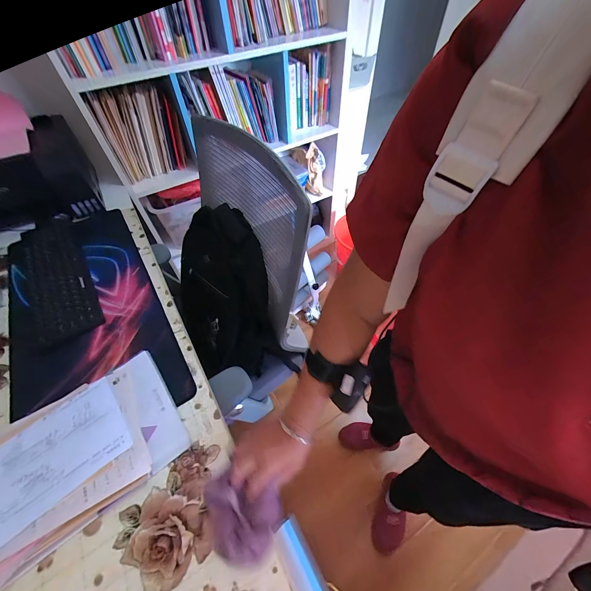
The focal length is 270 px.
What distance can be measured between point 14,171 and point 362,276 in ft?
3.03

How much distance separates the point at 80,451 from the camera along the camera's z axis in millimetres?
393

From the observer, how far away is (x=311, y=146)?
1263mm

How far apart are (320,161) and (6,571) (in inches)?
61.53

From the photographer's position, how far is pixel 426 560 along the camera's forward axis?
2.863 ft

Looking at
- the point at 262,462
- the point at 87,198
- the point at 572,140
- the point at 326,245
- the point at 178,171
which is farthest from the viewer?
the point at 326,245

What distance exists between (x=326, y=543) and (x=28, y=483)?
35.06 inches

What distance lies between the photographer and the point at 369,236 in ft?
0.90

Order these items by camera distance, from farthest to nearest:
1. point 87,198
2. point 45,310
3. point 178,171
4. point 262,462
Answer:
point 178,171 > point 87,198 > point 45,310 > point 262,462

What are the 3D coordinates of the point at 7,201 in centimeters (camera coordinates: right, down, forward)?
(-77.1, -25.1, 72.6)

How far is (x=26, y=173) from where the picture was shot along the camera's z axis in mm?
704

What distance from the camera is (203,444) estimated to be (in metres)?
0.45

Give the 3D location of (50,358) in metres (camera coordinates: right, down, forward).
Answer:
(-0.492, 0.127, 0.545)

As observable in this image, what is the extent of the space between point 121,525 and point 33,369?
35.4 centimetres

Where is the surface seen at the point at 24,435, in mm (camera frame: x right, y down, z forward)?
(-410, 211, 410)

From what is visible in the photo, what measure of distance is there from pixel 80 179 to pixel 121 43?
0.39 m

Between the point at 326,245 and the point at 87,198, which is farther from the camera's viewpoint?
the point at 326,245

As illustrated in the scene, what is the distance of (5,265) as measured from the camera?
2.280 ft

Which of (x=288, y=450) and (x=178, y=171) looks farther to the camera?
(x=178, y=171)

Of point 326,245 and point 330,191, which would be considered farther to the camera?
point 326,245

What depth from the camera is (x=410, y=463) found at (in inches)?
40.39

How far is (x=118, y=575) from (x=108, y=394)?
237mm

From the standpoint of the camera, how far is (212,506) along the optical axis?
14.87 inches
